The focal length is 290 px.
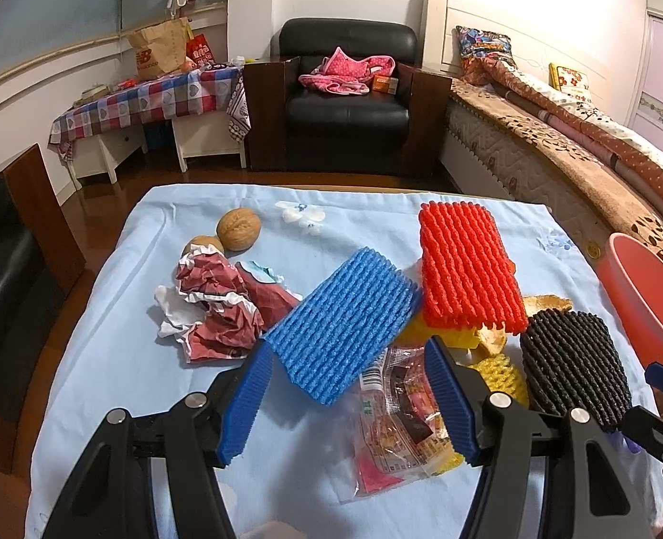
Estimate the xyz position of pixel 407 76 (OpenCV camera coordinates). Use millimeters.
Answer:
(332, -871, 1089)

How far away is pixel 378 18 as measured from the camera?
1.295 m

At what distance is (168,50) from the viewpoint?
111.5 centimetres

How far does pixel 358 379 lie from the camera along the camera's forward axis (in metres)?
0.141

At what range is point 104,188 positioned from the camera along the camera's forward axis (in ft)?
4.332

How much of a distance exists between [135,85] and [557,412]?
1870 millimetres

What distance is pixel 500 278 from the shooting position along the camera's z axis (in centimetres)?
15.2

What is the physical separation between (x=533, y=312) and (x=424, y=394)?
0.134 metres

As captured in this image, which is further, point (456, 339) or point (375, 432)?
point (456, 339)

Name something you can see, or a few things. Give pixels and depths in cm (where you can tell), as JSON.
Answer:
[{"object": "light blue cloth", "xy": [109, 358], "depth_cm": 16.2}, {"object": "pink bucket", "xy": [653, 300]}, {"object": "black foam net", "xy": [572, 362]}, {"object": "blue foam net", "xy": [343, 329]}, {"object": "red foam net", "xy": [469, 267]}, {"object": "clear wrapper", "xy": [395, 420]}]

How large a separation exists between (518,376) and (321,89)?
4.476 feet

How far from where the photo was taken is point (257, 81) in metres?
1.030

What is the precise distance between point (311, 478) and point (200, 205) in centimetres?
26.3

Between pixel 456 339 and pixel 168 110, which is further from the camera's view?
pixel 168 110

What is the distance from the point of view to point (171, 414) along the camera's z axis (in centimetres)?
6.6

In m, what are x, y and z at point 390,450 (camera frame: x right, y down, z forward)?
(0.027, 0.085, 0.118)

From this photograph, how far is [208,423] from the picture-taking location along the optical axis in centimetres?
7.0

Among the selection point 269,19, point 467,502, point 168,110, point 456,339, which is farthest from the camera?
point 269,19
